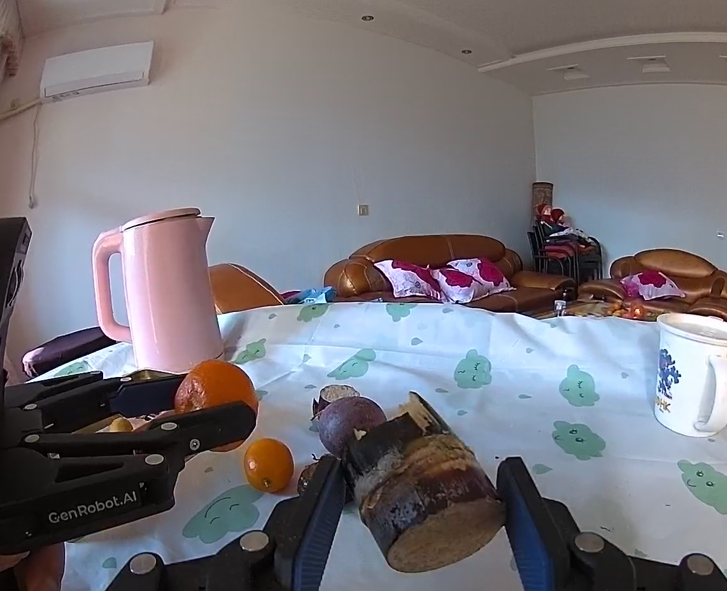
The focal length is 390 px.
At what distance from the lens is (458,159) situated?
145.06 inches

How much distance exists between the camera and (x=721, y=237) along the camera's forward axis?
262.2cm

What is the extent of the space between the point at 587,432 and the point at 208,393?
287mm

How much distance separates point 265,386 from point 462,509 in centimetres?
38.5

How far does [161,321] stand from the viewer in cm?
48.1

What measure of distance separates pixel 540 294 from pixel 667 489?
311.2 cm

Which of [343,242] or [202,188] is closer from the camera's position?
[202,188]

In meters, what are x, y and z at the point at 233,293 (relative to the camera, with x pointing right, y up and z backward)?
(-0.512, 0.020, -1.491)

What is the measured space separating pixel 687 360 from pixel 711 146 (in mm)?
4266

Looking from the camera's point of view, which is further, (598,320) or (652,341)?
(598,320)

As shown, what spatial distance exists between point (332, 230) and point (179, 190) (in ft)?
3.998

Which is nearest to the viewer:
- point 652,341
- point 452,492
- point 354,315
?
point 452,492

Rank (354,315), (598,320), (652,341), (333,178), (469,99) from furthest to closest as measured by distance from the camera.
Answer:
1. (469,99)
2. (333,178)
3. (354,315)
4. (598,320)
5. (652,341)

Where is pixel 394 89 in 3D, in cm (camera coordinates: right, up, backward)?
(21.2, 189.1, -320.8)

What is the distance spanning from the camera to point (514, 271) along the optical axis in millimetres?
3588

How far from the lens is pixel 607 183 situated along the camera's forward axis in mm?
3634

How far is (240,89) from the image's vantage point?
98.18 inches

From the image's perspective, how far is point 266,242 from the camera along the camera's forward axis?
2.751 m

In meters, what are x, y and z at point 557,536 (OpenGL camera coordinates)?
(0.041, -0.051, -0.064)

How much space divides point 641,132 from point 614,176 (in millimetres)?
642

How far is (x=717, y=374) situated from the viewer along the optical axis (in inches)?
7.97

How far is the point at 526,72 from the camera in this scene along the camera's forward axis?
3.608m

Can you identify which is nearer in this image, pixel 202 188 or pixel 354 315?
pixel 354 315
